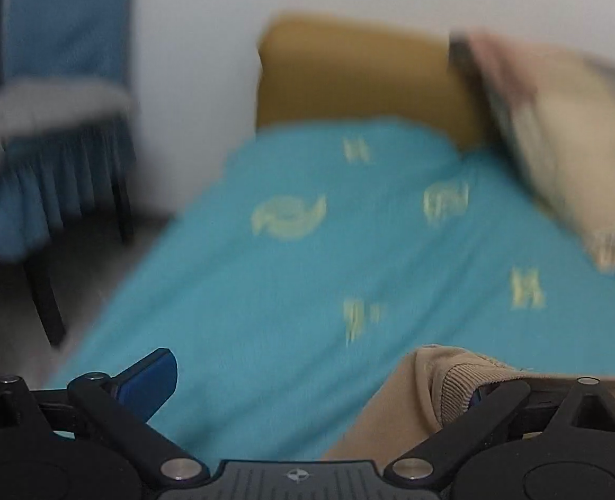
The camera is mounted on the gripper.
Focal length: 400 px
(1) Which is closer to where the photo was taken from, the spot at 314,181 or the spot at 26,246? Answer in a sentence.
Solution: The spot at 314,181 is nearer.
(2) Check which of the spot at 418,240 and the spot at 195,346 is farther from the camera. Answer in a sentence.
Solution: The spot at 418,240 is the more distant one.
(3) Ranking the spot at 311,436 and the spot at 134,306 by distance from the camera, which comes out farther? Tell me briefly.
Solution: Probably the spot at 134,306.
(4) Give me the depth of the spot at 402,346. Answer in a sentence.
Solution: Its depth is about 20.6 cm.
